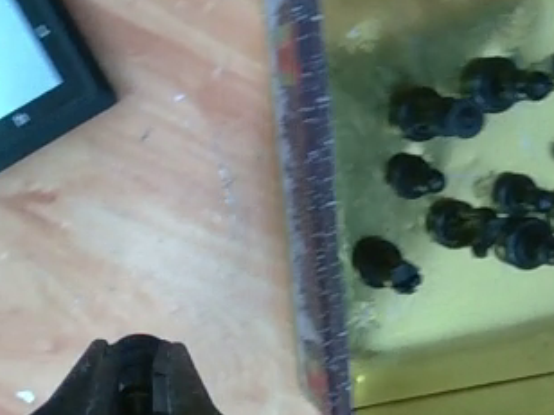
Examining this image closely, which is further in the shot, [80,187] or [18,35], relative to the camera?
[80,187]

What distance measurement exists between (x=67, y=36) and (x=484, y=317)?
185 mm

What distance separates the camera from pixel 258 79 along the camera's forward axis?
27.2cm

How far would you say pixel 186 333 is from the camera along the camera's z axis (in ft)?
0.914

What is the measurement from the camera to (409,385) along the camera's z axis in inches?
11.72

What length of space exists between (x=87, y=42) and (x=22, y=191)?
0.055 meters

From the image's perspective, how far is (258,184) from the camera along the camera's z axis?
27.7 centimetres

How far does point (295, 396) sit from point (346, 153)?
0.305 feet

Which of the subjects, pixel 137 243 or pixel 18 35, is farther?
pixel 137 243

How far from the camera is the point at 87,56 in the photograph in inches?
9.48

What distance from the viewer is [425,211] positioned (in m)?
0.292

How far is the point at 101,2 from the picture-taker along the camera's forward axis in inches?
10.02

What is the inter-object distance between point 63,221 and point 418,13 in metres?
0.141

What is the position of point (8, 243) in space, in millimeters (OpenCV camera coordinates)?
(-93, 12, 258)

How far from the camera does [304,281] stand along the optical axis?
265 millimetres

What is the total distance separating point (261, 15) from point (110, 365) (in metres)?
0.173

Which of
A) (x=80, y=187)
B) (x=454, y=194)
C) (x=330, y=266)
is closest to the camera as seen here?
(x=330, y=266)

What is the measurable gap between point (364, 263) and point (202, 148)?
2.79 inches

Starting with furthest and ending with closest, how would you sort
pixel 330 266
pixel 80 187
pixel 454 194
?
pixel 454 194
pixel 80 187
pixel 330 266

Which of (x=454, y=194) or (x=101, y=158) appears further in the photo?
(x=454, y=194)

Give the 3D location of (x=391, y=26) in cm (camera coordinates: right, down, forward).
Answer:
(3.8, -6.2, 27.7)

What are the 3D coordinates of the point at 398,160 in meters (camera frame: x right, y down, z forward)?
(0.042, -0.016, 0.283)

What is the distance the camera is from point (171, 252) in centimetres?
27.3
